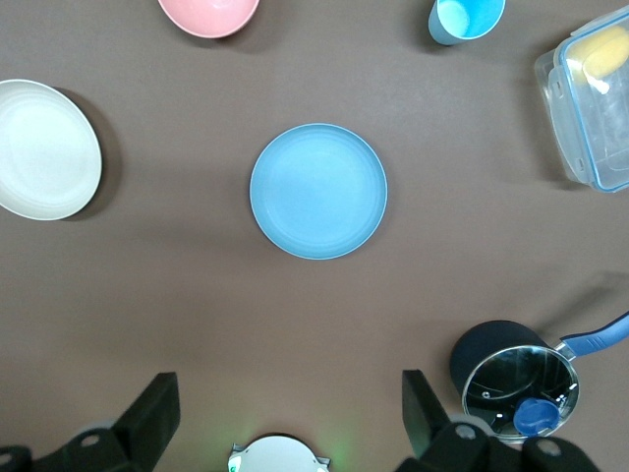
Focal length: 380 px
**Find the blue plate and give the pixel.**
(318, 190)

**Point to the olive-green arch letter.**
I don't see the olive-green arch letter anywhere in the frame.

